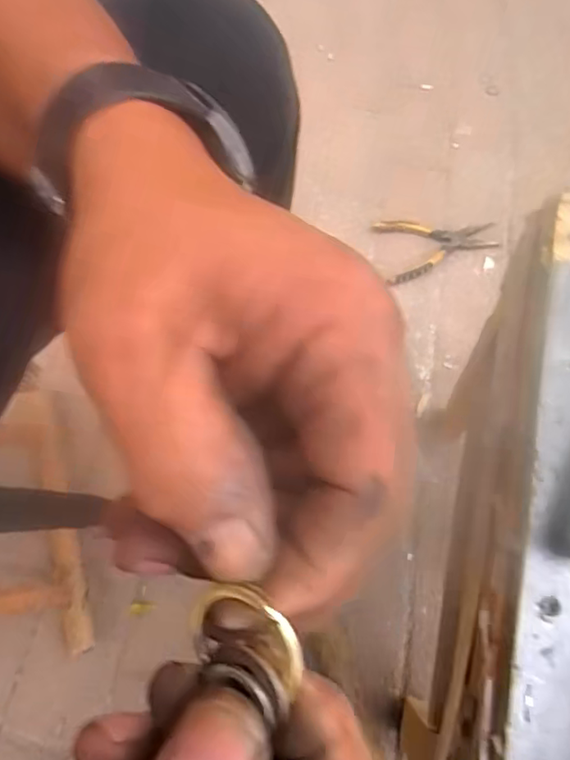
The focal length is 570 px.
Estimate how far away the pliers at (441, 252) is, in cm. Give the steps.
Edge pixels: (386, 279), (499, 244)
True size across the line of sight ≈ 17.8 cm
Apparent size = sqrt((499 - 386)^2 + (279 - 244)^2) = 118 px
Distance = focal length * true size / apparent size = 570 * 17.8 / 118 = 86.0 cm
